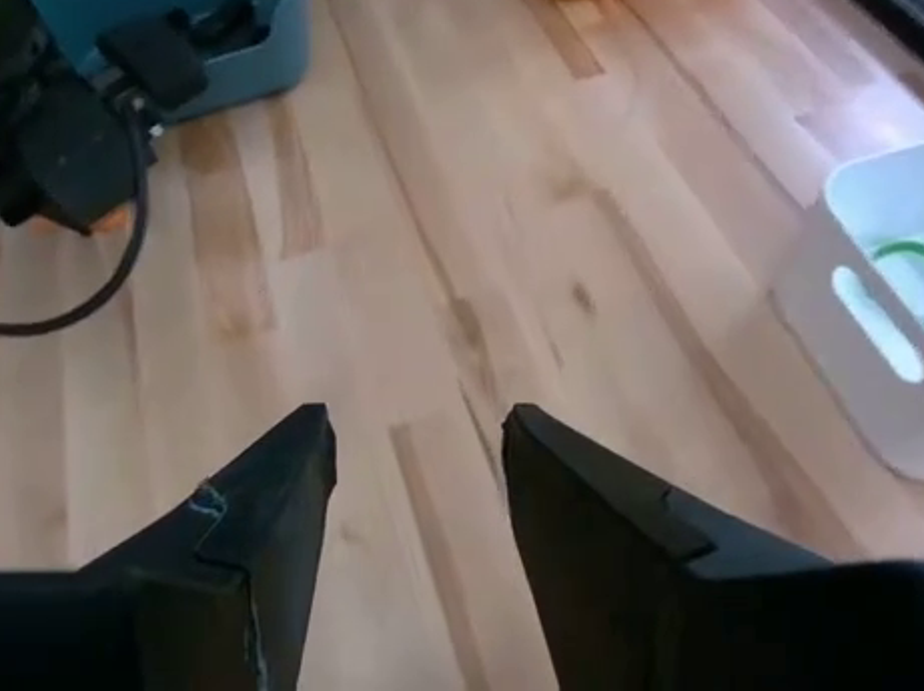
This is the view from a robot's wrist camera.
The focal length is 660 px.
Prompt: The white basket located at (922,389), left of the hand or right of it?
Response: The answer is right.

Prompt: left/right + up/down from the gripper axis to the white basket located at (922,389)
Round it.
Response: It's 22 cm to the right and 6 cm down in the gripper's frame.

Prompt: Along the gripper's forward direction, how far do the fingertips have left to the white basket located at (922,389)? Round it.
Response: 14 cm in the pointing direction.

